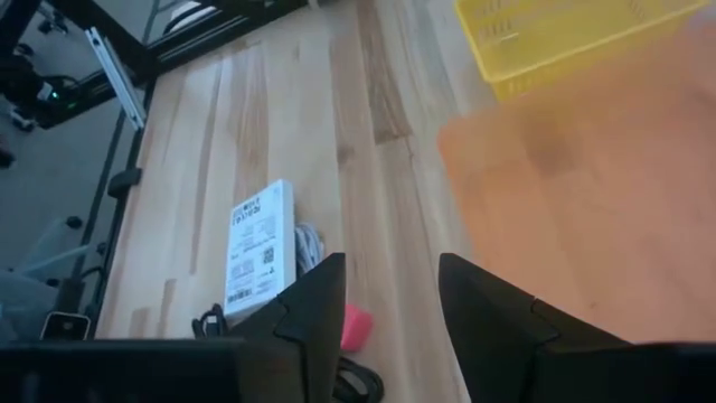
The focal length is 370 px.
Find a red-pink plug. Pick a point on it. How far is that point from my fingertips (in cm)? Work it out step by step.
Where the fingertips would meet: at (395, 266), depth ≈ 10.9 cm
Red-pink plug: at (359, 319), depth ≈ 27.5 cm
Ahead = object depth − fingertip depth = 27.5 − 10.9 = 16.6 cm
Right of the fingertips ≈ -1.1 cm
Down from the fingertips ≈ 6.8 cm
Straight-line distance = √(ahead² + right² + down²) = √(16.6² + (-1.1)² + 6.8²) = 18.0 cm
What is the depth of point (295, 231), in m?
0.34
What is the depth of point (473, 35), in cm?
34.5
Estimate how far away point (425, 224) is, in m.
0.32
